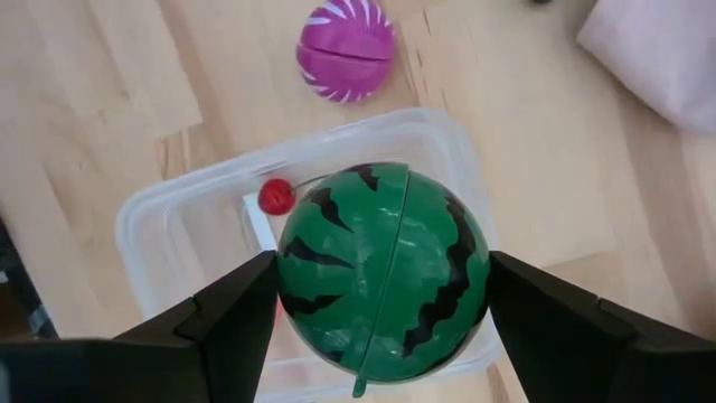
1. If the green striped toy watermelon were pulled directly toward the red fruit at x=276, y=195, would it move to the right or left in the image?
left
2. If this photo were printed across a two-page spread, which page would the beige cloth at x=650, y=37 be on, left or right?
right
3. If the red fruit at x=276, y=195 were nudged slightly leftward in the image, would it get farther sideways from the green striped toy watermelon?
yes
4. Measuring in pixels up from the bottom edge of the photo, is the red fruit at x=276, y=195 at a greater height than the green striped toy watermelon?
yes
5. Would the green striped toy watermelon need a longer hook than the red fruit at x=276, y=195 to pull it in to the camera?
no
